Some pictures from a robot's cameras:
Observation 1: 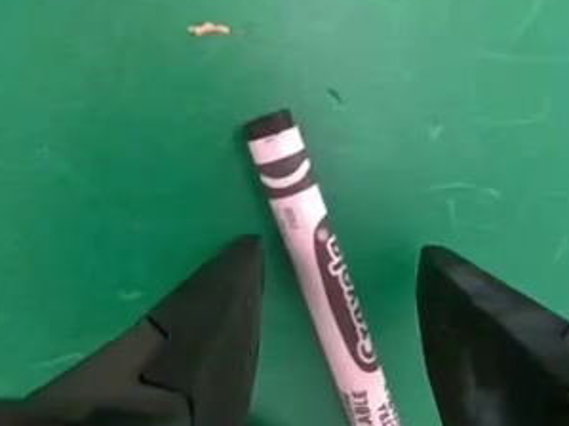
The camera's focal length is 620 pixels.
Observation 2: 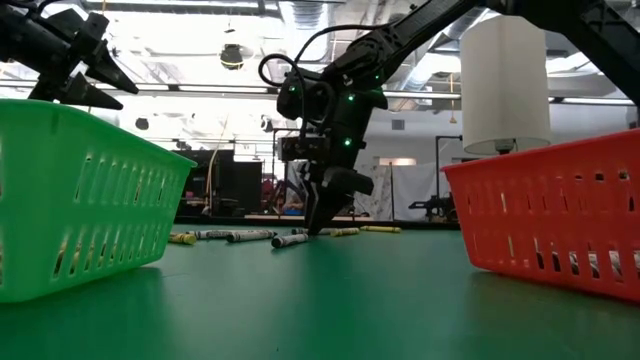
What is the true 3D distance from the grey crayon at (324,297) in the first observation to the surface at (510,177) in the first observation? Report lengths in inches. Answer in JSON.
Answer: {"result_in": 1.5}
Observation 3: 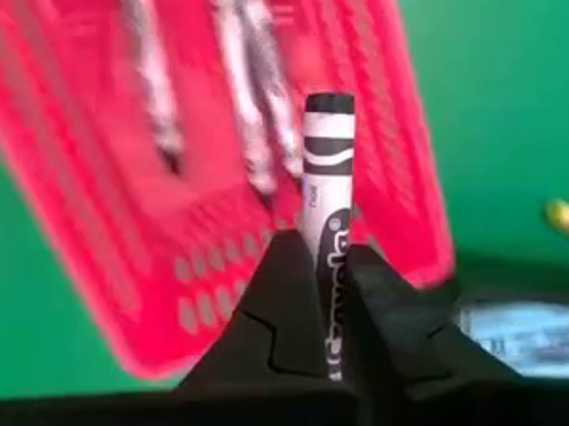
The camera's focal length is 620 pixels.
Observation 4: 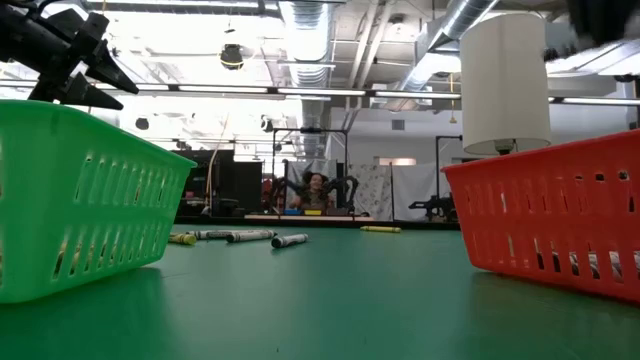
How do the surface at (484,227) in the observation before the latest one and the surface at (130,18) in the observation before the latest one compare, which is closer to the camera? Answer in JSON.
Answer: {"result": "surface at (130,18) in the observation before the latest one"}
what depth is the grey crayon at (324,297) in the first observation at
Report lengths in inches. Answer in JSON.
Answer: {"result_in": 3.9}
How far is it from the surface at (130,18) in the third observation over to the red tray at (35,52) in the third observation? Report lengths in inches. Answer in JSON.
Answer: {"result_in": 1.3}
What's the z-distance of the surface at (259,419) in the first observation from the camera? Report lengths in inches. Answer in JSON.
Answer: {"result_in": 4.2}
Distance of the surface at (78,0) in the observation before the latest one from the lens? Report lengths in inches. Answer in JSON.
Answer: {"result_in": 8.1}
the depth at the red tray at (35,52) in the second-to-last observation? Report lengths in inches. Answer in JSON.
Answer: {"result_in": 7.7}
